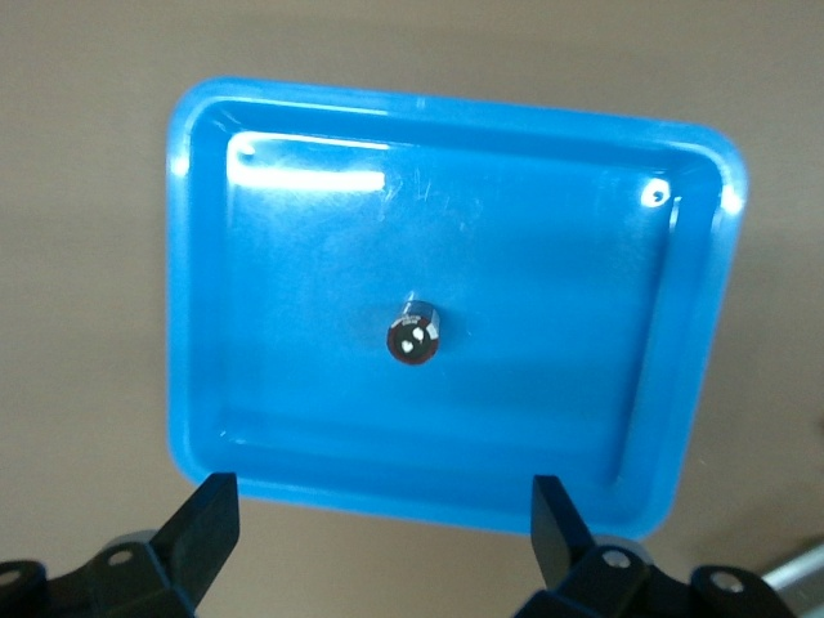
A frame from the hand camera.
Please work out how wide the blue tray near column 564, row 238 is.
I'd put it at 0.332 m.
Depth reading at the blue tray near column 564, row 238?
About 0.318 m.
